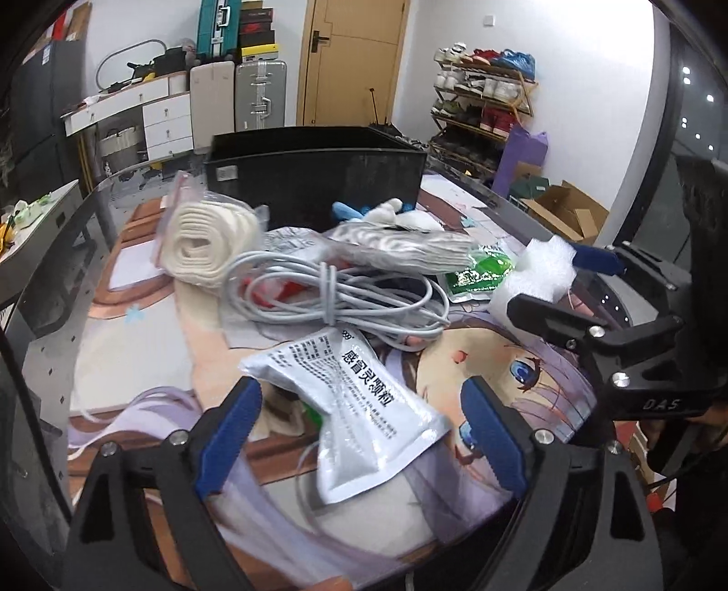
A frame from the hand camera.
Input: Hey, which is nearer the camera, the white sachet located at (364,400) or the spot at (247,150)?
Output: white sachet located at (364,400)
